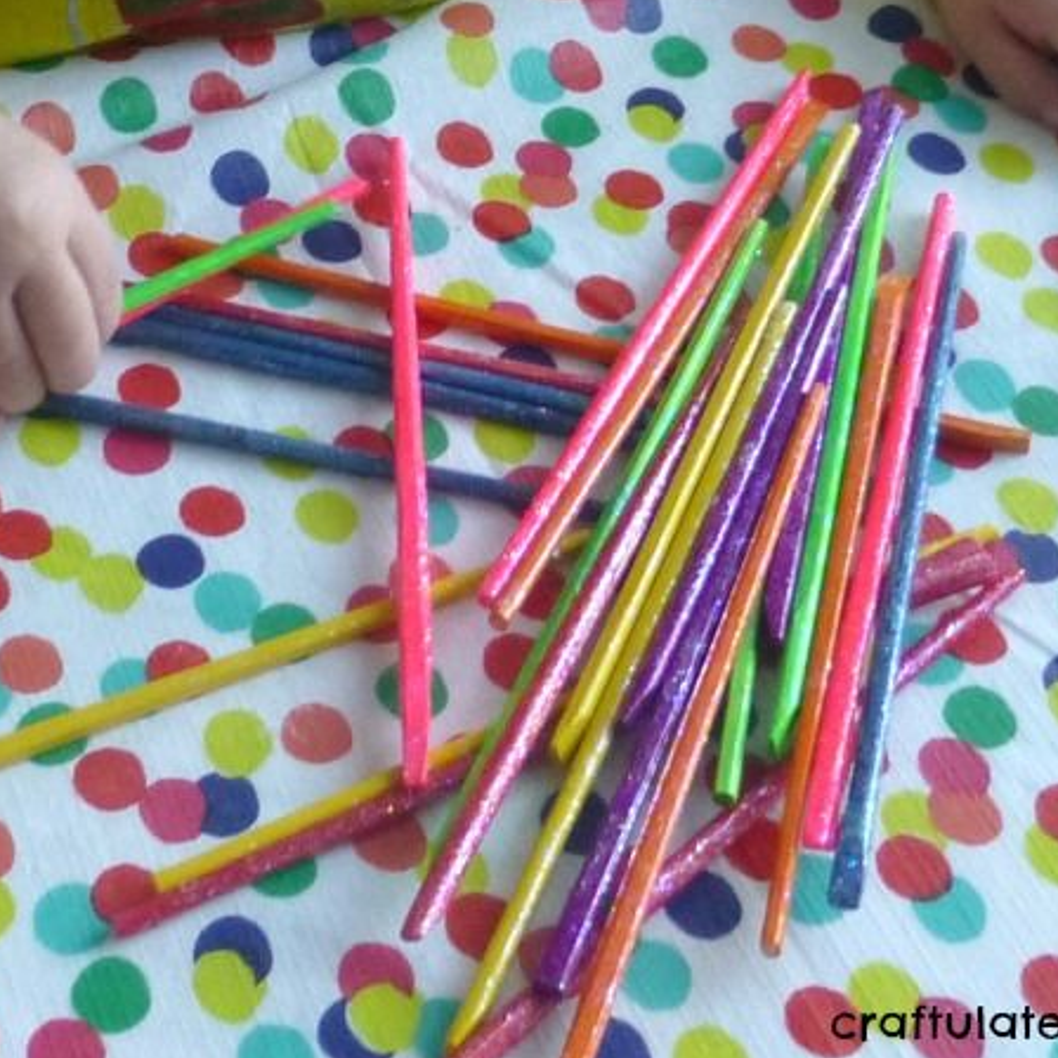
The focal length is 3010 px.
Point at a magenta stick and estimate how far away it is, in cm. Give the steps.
Position in the image: (636, 362)
Edges: (494, 603), (806, 74)
Size in pixels = √((806 - 494)² + (603 - 74)²) = 614 px
Physical size ≈ 15.5 cm
Depth = focal length · physical size / size in pixels = 3010 · 15.5 / 614 = 76.0 cm
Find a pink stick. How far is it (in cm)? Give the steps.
Position in the image: (874, 544)
Edges: (813, 846), (945, 194)
Size in pixels = √((945 - 813)² + (846 - 194)²) = 665 px
Physical size ≈ 16.0 cm
Depth = focal length · physical size / size in pixels = 3010 · 16.0 / 665 = 72.4 cm
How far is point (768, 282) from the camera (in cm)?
79.4
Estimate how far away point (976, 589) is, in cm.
74.1
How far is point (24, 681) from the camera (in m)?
0.70
